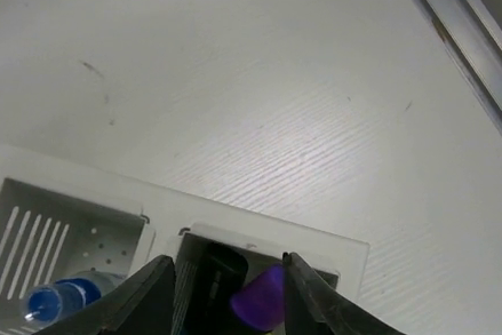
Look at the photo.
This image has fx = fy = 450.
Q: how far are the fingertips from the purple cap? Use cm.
6.8
